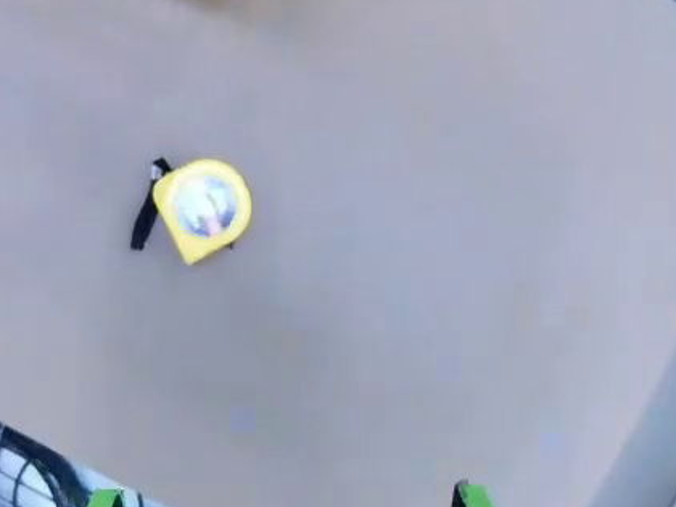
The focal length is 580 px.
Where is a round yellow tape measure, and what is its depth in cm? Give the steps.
Location: (205, 206)
Edges: (185, 165), (227, 245)
Size in pixels = √((227 - 185)² + (245 - 165)²) = 90 px
True size ≈ 5.9 cm
Depth = focal length · true size / size in pixels = 580 · 5.9 / 90 = 38.0 cm
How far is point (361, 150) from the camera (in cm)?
39.0
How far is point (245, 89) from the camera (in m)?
0.376
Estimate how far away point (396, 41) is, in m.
0.378
